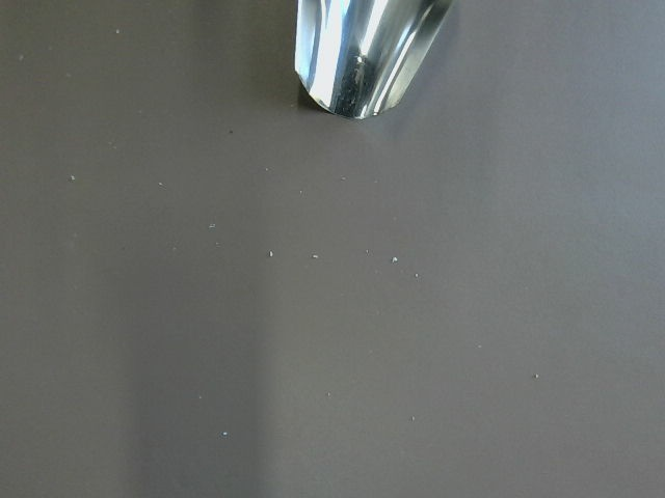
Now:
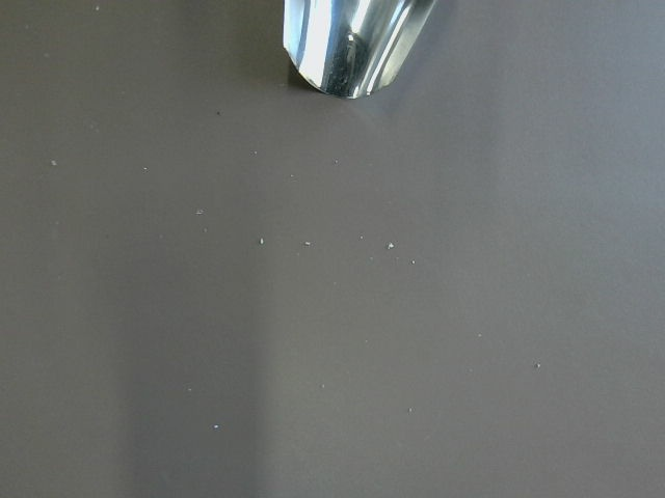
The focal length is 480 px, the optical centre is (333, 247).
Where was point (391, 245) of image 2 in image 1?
[395, 259]
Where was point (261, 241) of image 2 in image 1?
[270, 254]
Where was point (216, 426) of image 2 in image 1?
[225, 433]
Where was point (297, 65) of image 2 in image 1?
[307, 88]
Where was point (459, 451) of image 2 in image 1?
[460, 459]
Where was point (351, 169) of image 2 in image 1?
[358, 186]
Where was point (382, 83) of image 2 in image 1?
[389, 104]
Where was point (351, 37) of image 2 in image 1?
[360, 60]
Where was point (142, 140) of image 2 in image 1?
[158, 156]
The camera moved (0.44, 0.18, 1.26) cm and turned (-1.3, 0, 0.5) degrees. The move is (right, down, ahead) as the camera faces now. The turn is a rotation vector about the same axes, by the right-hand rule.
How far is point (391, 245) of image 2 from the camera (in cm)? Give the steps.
In image 1: (395, 259)
Lens distortion: small
With the camera's turn undone = (395, 259) rotated by (1.3, 0, -0.5) degrees = (395, 248)
Disparity in x = 395 - 391 = 4 px, too small to triangulate
Depth by eye ≈ 30.4 cm
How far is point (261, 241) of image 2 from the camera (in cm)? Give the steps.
In image 1: (270, 254)
Lens distortion: small
With the camera's turn undone = (270, 254) rotated by (1.3, 0, -0.5) degrees = (270, 244)
Disparity in x = 270 - 261 = 9 px, too small to triangulate
Depth by eye ≈ 30.3 cm
